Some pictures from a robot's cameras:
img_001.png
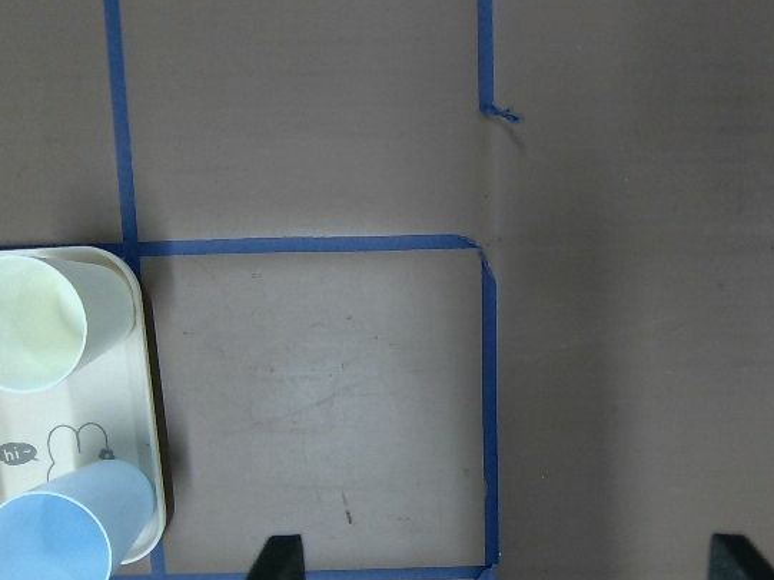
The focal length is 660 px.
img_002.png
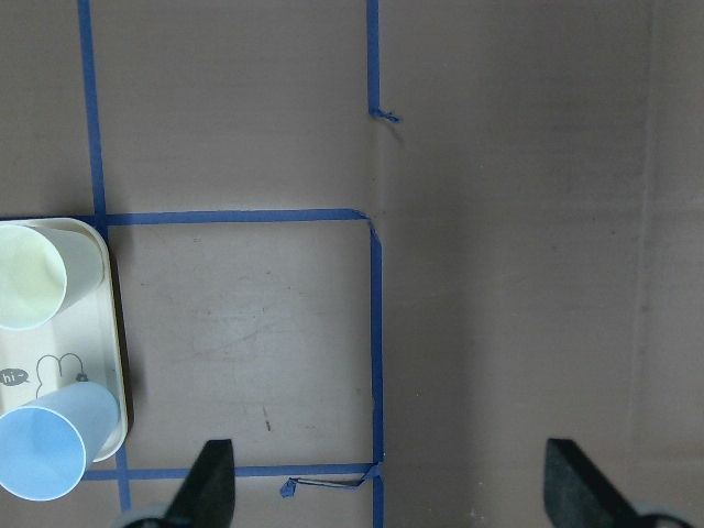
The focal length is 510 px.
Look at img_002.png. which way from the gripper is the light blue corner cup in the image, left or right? left
